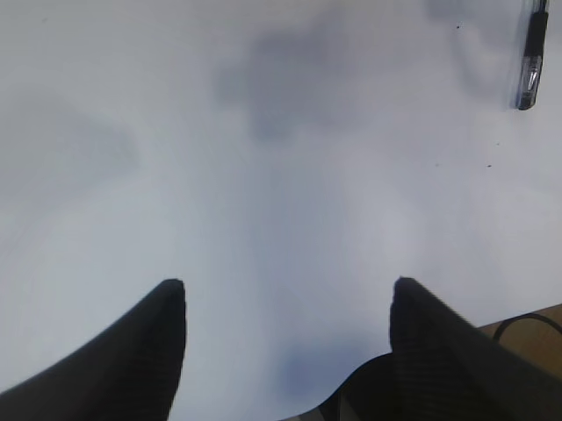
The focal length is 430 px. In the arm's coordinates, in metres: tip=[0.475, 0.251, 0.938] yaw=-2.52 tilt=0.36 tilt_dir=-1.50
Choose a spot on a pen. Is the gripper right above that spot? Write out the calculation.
Pen: pixel (531, 67)
Going straight down, the gripper lands at: (238, 229)
Error right in the picture ≈ 0.207 m
Error up in the picture ≈ 0.112 m
Picture right, in the arm's axes = (cos(yaw), sin(yaw)) = (cos(-2.52), sin(-2.52)) = (-0.813, -0.582)
Picture up, in the arm's axes = (-sin(yaw), cos(yaw)) = (0.582, -0.813)
Move = error right × picture right + error up × picture up = 0.207 × (-0.813, -0.582) + 0.112 × (0.582, -0.813) = (-0.103, -0.212) m
New position = tip + move = (0.475, 0.251) + (-0.103, -0.212) = (0.372, 0.039) m
Distance to move = √((-0.103)² + (-0.212)²) = 0.236 m
Lined up (within 0.02 m)? 0.236 ≥ 0.02, so no
